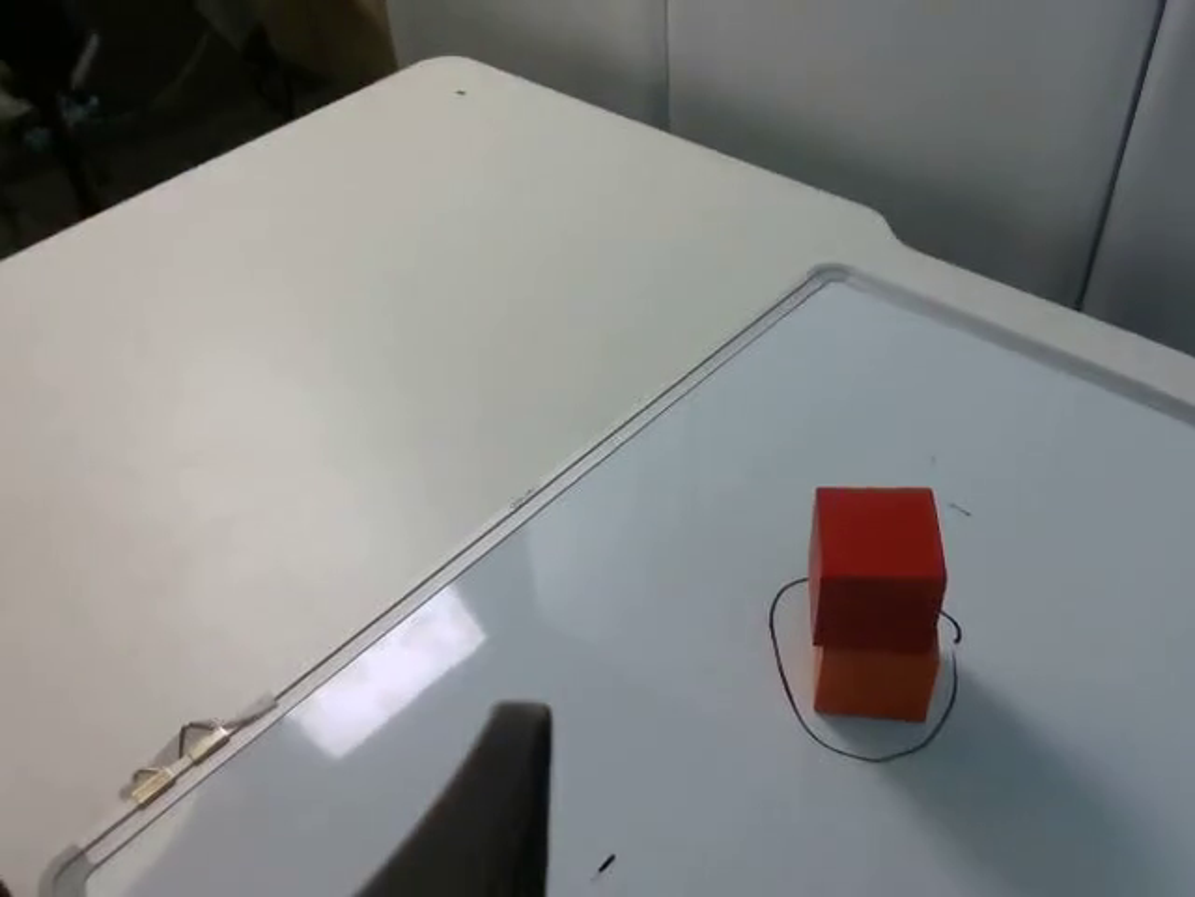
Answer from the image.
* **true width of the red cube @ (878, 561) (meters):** 0.05
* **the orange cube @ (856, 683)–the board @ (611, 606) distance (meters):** 0.13
